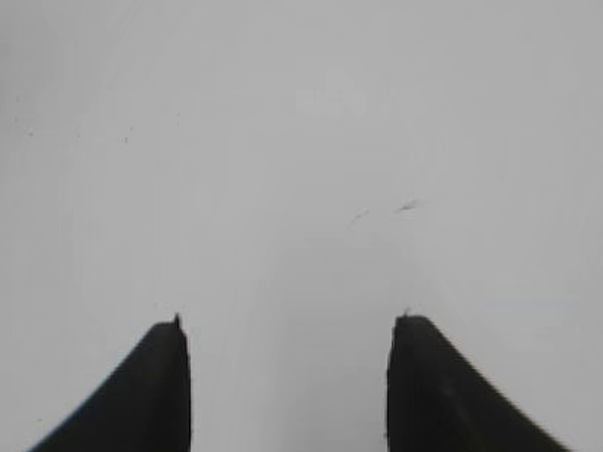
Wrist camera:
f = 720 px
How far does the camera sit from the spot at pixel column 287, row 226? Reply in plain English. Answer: The spot at pixel column 287, row 226 lies at roughly 15.2 in from the camera.
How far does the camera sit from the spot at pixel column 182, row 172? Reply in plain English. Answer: The spot at pixel column 182, row 172 lies at roughly 16.0 in from the camera.
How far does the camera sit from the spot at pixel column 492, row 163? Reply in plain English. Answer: The spot at pixel column 492, row 163 lies at roughly 15.9 in from the camera.
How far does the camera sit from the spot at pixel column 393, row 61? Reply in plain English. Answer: The spot at pixel column 393, row 61 lies at roughly 17.6 in from the camera.
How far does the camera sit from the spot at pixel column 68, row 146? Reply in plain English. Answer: The spot at pixel column 68, row 146 lies at roughly 16.5 in from the camera.
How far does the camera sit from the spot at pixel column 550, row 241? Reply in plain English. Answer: The spot at pixel column 550, row 241 lies at roughly 14.8 in from the camera.
